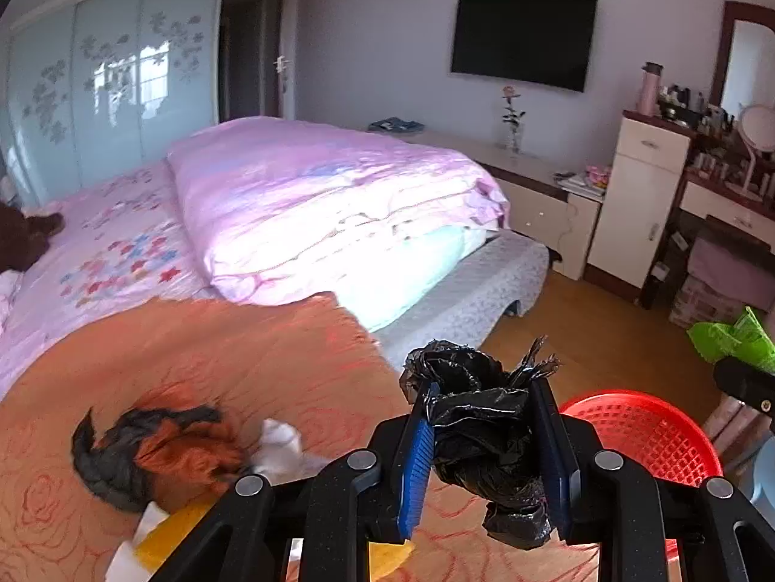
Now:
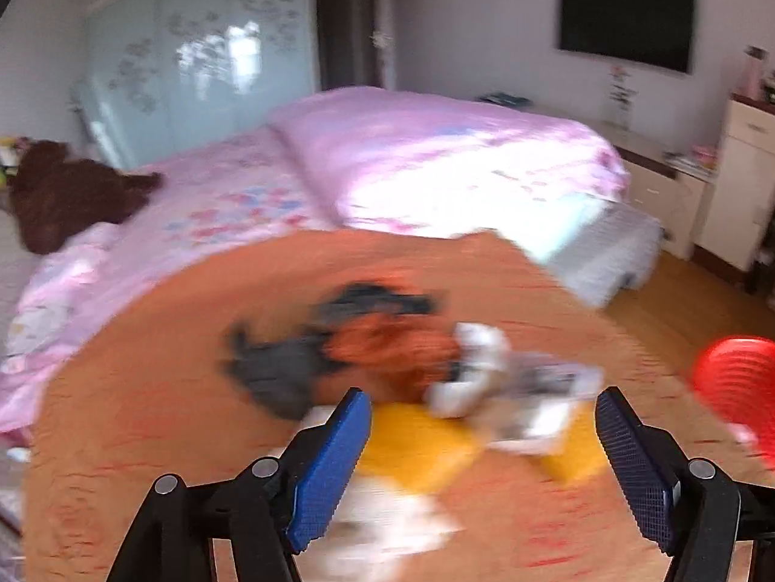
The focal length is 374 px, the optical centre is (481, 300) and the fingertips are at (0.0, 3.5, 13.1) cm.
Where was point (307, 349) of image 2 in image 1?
[126, 456]
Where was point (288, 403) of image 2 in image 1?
[124, 501]
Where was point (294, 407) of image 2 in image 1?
[131, 504]
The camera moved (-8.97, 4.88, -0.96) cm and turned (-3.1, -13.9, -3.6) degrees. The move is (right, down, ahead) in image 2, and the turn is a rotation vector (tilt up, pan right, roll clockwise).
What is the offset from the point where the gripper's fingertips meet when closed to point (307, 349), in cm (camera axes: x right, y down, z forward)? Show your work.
Match in image 1: (126, 456)
Lens distortion: too large to triangulate
Depth by eye ≈ 21.9 cm
Right of the camera ≈ -11.1 cm
Down from the camera ≈ 3.1 cm
From the fingertips = (right, down, depth) − fingertips = (-11.1, 3.1, 21.9) − (0.0, 3.5, 13.1) = (-11.1, -0.4, 8.8) cm
Between the fingers? no
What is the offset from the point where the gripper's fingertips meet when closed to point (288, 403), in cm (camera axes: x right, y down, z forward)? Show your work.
Match in image 1: (124, 501)
Lens distortion: too large to triangulate
Depth by eye ≈ 20.3 cm
Right of the camera ≈ -11.9 cm
Down from the camera ≈ 6.3 cm
From the fingertips = (right, down, depth) − fingertips = (-11.9, 6.3, 20.3) − (0.0, 3.5, 13.1) = (-11.9, 2.8, 7.2) cm
Between the fingers? no
